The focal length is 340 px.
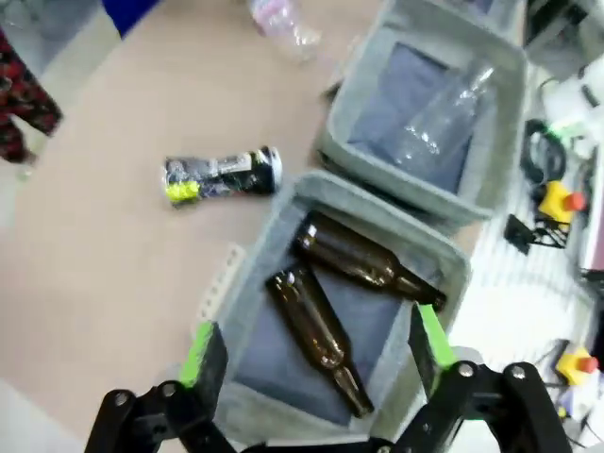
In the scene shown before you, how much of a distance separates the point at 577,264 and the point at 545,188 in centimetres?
20.7

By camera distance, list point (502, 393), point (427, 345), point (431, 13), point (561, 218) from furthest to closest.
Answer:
point (561, 218) > point (431, 13) > point (427, 345) > point (502, 393)

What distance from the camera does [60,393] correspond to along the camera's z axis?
333mm

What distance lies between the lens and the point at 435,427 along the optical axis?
0.07m

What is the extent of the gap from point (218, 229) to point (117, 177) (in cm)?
14.8

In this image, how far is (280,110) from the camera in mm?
426

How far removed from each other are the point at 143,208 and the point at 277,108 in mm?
212

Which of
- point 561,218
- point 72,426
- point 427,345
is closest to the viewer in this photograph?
point 427,345

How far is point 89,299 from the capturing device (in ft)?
1.17

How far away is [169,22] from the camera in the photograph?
42.3cm

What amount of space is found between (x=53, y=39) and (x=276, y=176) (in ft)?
5.48

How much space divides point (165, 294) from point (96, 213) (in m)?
0.14

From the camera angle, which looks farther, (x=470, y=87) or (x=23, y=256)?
(x=470, y=87)

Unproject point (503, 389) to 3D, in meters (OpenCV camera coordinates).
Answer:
(0.061, 0.048, 0.083)

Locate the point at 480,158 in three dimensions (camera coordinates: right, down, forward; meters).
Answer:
(0.251, -0.103, 0.429)

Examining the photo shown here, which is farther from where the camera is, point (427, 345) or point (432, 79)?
point (432, 79)

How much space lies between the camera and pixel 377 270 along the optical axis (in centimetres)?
36.7

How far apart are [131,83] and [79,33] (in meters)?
1.35

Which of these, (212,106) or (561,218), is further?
(561,218)

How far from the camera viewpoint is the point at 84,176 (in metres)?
0.38

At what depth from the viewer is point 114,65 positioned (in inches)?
15.78

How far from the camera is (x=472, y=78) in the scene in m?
0.46

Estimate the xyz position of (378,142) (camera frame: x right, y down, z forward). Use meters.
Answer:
(0.101, -0.118, 0.434)
